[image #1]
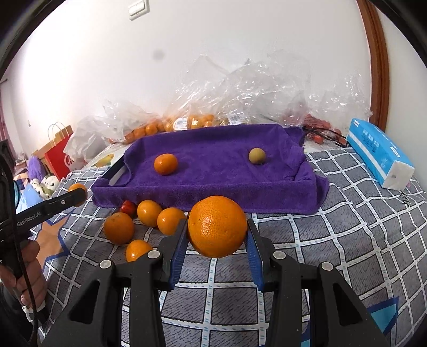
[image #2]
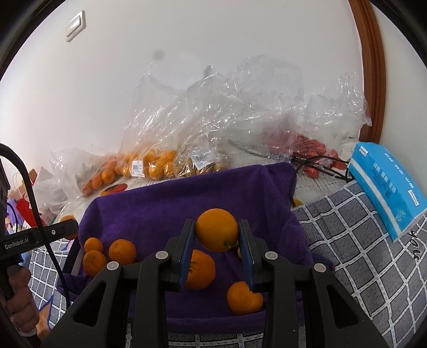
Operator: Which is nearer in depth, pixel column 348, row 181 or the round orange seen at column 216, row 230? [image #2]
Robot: the round orange seen at column 216, row 230
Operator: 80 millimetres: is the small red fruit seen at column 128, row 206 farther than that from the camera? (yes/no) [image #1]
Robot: yes
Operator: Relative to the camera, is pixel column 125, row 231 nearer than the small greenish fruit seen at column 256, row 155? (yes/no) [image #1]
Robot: yes
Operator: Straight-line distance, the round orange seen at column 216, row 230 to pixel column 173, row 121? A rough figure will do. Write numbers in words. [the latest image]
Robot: two hundred eighty-three millimetres
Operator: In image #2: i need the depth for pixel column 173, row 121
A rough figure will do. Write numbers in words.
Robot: three hundred twenty millimetres
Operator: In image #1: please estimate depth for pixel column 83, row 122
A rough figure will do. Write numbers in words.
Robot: four hundred sixty-eight millimetres
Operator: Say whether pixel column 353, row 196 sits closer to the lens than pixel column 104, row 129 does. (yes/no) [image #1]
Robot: yes
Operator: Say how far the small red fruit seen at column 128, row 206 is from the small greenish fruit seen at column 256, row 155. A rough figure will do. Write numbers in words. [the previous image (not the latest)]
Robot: two hundred six millimetres
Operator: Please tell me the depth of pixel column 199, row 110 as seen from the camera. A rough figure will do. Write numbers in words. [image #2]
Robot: two hundred eighty-five millimetres
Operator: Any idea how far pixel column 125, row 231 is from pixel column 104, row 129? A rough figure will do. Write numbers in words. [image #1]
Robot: three hundred seventy-six millimetres
